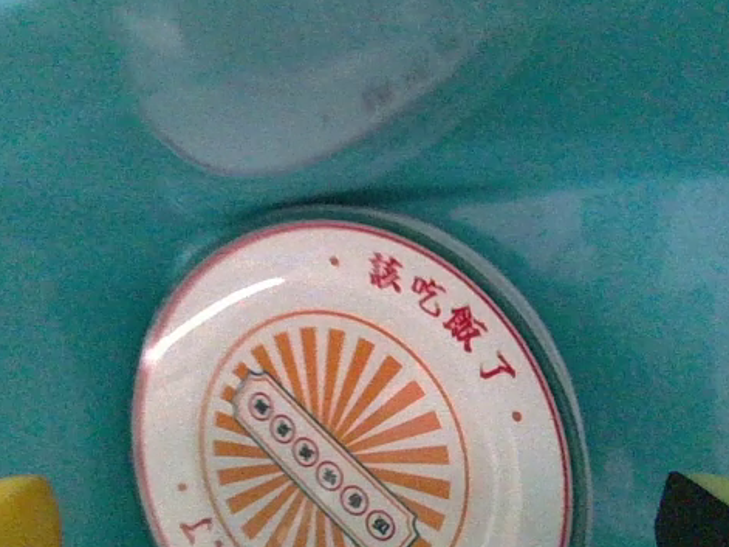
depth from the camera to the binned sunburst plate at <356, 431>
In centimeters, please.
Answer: 22.1 cm
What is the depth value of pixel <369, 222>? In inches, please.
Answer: 8.5 in
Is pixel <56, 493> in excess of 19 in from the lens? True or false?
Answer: false
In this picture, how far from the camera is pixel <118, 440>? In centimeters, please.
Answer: 23.5 cm
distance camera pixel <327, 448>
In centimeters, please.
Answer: 22.6 cm
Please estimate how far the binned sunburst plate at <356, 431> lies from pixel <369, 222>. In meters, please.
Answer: 0.076 m
